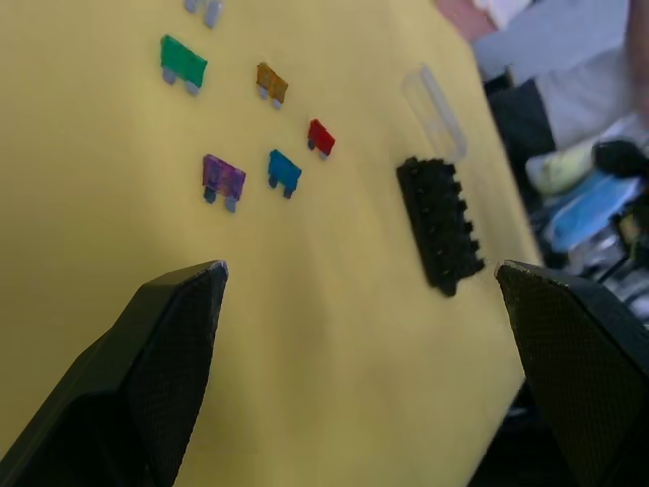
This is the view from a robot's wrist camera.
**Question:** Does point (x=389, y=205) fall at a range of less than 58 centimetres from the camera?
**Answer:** Yes

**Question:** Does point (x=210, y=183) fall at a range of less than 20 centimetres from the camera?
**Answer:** Yes

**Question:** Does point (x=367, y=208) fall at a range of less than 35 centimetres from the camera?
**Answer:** Yes

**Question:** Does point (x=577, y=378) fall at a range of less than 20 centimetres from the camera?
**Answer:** Yes

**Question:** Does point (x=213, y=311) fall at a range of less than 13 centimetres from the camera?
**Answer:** Yes

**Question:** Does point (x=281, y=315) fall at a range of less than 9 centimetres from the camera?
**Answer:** No

